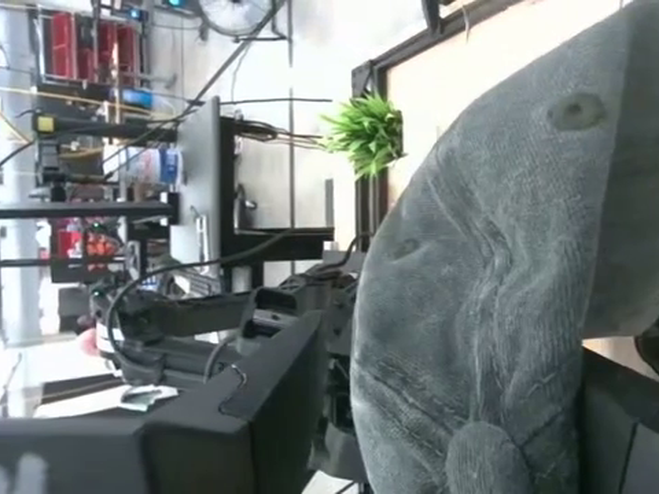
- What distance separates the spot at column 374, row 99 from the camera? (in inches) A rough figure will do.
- 22 in.
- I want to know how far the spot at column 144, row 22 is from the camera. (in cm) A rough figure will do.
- 490 cm.
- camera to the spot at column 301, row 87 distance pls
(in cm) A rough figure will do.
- 290 cm.
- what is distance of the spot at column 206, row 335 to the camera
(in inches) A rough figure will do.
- 22 in.
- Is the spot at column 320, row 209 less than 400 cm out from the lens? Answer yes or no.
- Yes.
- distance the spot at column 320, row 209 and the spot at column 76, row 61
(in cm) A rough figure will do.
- 353 cm.
